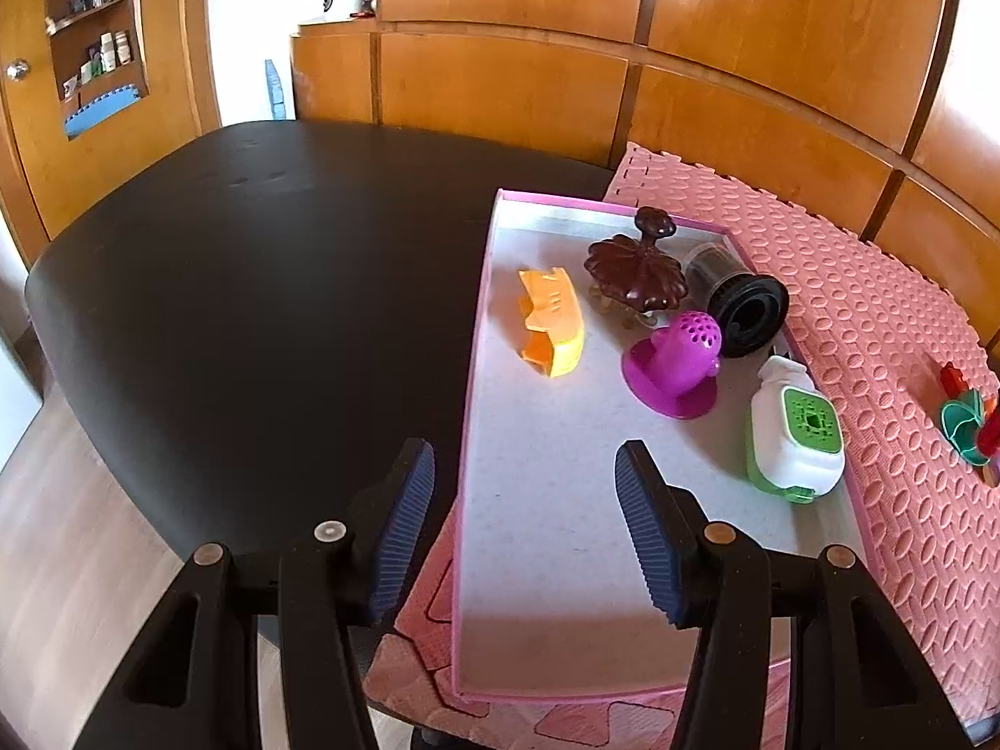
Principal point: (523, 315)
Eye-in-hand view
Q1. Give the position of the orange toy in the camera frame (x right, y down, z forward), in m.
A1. (0.015, -0.006, 0.210)

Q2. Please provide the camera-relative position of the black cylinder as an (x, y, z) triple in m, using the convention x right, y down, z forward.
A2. (0.121, -0.023, 0.219)

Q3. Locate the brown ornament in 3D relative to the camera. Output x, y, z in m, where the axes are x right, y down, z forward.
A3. (0.063, -0.037, 0.238)

